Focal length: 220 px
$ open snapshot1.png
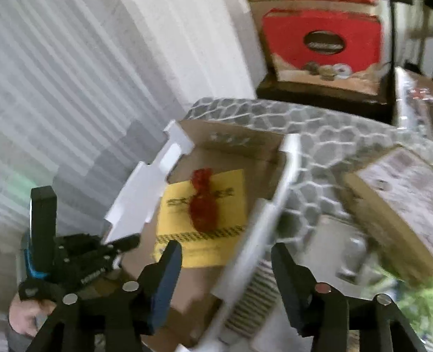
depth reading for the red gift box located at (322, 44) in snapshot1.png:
44.8 cm
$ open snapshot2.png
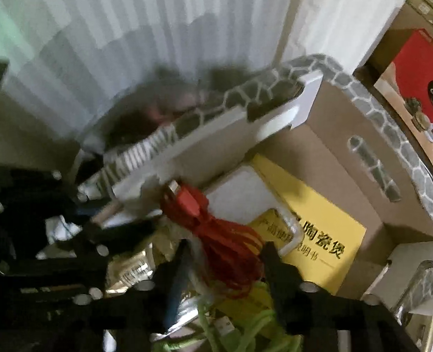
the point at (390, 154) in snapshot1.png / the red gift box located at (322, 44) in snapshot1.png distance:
44.2 cm
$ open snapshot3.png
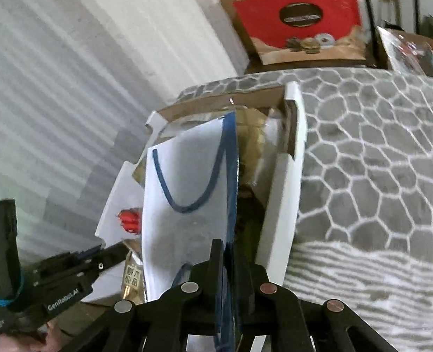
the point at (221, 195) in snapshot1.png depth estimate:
27.4 cm
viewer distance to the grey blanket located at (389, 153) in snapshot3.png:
15.5 cm
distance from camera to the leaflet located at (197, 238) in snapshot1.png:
25.4 cm
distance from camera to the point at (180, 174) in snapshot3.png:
16.9 cm
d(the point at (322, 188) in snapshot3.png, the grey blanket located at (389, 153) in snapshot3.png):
8.0 cm
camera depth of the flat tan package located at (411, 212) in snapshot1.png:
12.2 cm
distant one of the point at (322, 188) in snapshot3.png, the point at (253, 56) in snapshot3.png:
The point at (253, 56) in snapshot3.png
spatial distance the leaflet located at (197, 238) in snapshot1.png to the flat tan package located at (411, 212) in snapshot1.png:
23.1 cm
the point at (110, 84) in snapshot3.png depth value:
37.3 cm
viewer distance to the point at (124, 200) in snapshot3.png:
23.2 cm
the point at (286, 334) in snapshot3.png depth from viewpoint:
4.9 cm
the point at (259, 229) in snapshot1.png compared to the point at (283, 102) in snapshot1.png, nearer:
The point at (259, 229) in snapshot1.png
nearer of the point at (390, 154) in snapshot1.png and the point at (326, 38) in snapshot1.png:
The point at (390, 154) in snapshot1.png
